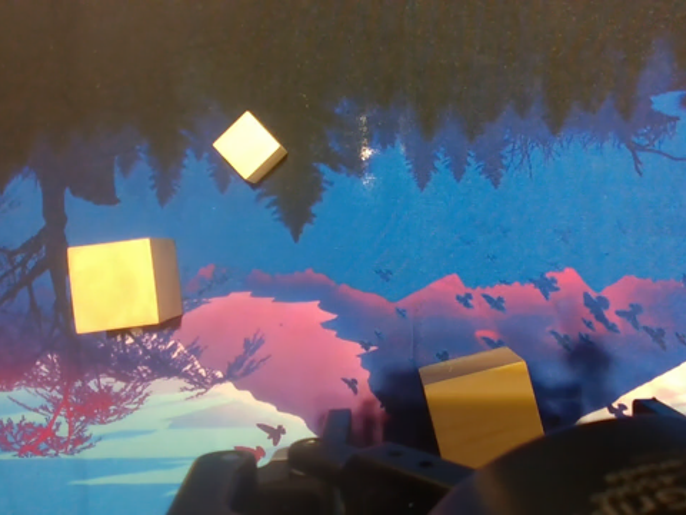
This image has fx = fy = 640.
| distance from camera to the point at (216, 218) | 43.0 cm |
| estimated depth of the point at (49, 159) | 43.6 cm |
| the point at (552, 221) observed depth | 41.7 cm |
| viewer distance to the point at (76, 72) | 43.5 cm |
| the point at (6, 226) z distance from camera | 43.8 cm |
